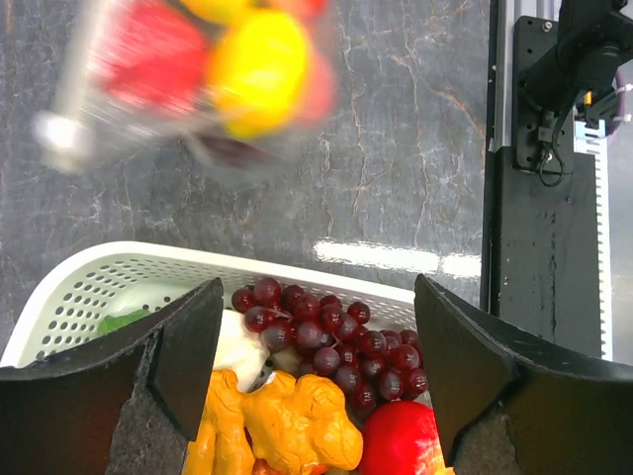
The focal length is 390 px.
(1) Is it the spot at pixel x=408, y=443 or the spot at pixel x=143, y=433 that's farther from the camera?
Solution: spot at pixel x=408, y=443
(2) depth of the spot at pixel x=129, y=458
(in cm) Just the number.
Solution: 7.9
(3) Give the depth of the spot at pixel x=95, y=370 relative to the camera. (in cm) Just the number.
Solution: 6.7
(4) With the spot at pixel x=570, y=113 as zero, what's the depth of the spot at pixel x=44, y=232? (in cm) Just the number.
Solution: -7.3
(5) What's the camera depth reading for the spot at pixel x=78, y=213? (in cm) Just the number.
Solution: 38.3
